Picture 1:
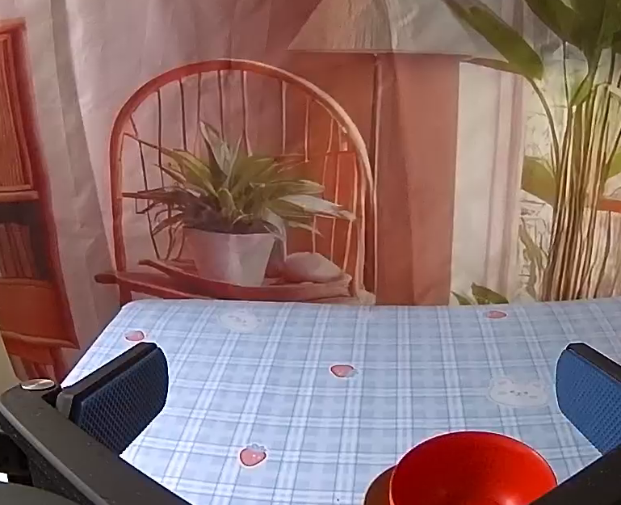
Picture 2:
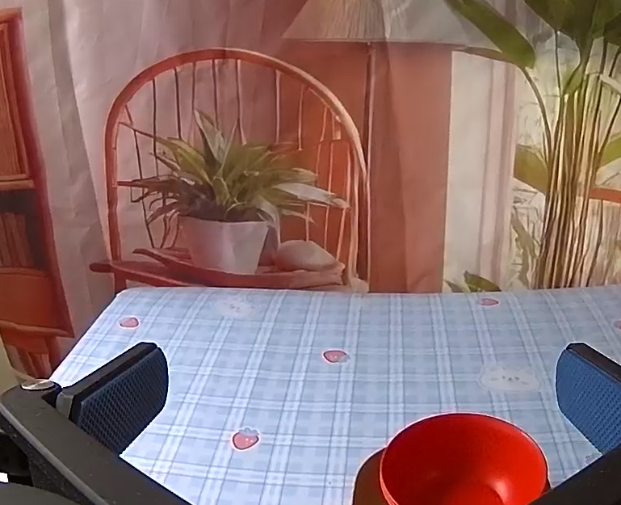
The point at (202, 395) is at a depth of 62.6cm.
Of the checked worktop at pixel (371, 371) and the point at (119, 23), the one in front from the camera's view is the checked worktop at pixel (371, 371).
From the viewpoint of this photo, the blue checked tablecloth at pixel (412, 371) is 64.5cm away.
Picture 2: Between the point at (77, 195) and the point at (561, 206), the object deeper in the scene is the point at (77, 195).
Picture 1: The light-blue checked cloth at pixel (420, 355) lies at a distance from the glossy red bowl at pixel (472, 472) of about 25.4cm.
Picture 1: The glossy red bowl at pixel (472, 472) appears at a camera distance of 44.5cm.
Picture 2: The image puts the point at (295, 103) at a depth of 83.1cm.
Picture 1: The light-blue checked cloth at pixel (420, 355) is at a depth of 69.4cm.
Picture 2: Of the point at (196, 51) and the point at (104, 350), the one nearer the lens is the point at (104, 350).
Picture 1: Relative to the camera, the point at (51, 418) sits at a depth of 8.9cm.
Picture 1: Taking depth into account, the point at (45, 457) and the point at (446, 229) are 82.6cm apart.
